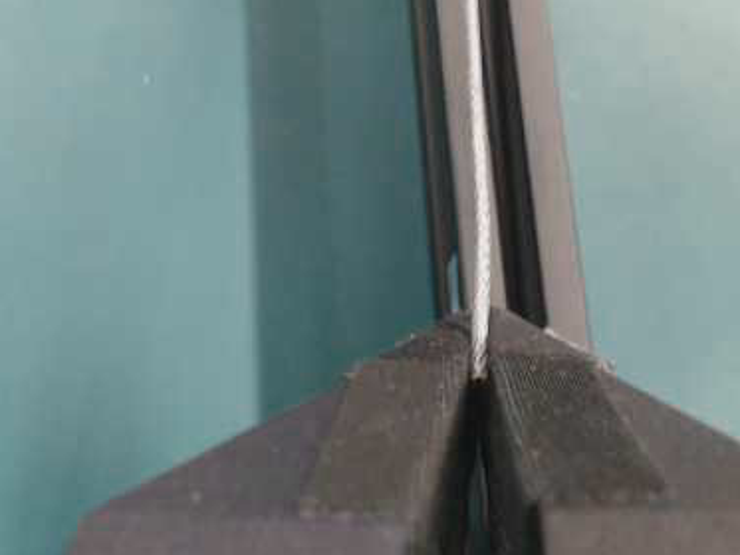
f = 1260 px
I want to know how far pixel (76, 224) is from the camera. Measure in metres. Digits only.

0.220

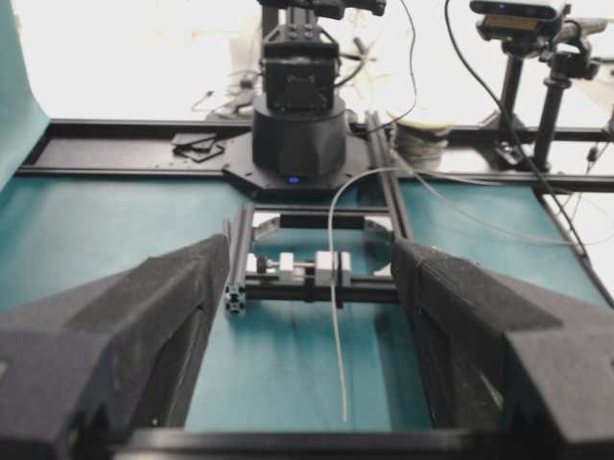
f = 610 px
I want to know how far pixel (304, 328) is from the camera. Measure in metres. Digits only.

0.564

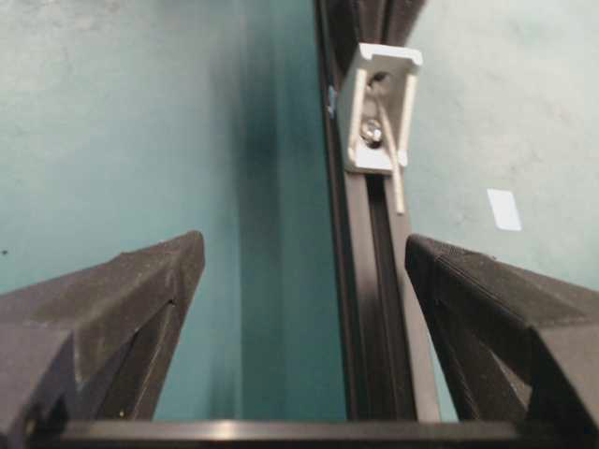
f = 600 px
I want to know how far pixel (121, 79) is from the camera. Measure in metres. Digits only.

0.229

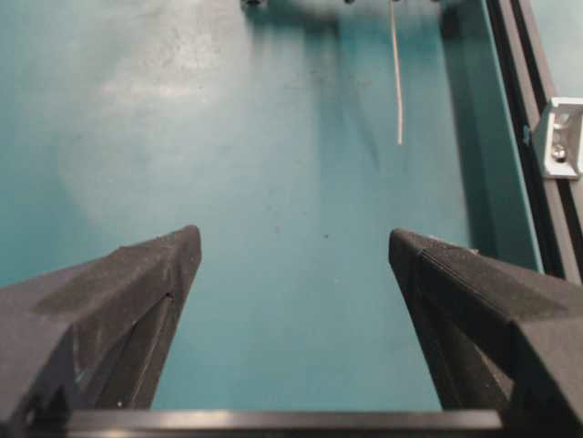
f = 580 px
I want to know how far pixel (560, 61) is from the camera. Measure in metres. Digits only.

0.382

